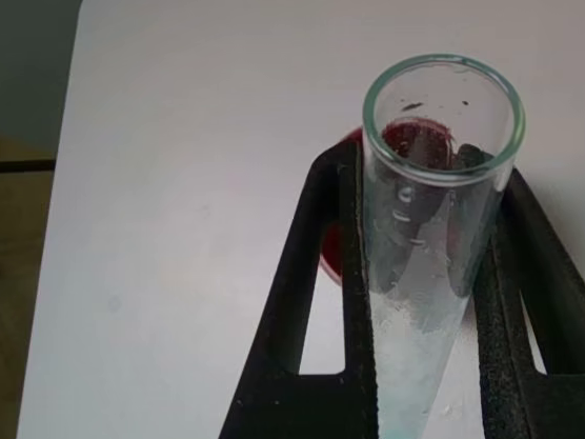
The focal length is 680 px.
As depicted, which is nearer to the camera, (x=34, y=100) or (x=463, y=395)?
(x=463, y=395)

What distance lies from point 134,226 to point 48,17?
0.253 m

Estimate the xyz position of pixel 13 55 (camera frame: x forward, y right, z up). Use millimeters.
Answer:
(701, -279, 166)

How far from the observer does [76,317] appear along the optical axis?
464 millimetres

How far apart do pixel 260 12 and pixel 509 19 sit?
16.8 centimetres

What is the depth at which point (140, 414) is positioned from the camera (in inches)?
16.87

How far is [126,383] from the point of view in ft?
1.435

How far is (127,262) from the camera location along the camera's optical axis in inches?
17.93

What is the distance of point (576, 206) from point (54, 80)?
1.982ft

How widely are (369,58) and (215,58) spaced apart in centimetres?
11.2

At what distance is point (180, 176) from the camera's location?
0.453 m

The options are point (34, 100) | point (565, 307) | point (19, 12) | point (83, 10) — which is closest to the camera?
point (565, 307)

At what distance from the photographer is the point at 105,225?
1.540ft

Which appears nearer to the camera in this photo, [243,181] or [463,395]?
[463,395]

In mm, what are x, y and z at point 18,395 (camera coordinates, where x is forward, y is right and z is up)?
(1472, -561, -361)

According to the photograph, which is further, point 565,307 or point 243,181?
point 243,181

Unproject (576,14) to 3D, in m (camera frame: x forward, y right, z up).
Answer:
(0.366, 0.161, 0.116)

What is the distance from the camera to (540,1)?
0.376m

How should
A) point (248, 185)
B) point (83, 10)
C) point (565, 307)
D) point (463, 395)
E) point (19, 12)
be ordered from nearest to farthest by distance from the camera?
1. point (565, 307)
2. point (463, 395)
3. point (248, 185)
4. point (83, 10)
5. point (19, 12)

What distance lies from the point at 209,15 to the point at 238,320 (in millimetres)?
213

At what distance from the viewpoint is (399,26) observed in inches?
16.17

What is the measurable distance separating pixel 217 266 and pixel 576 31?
253 millimetres

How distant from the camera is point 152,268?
1.466 ft
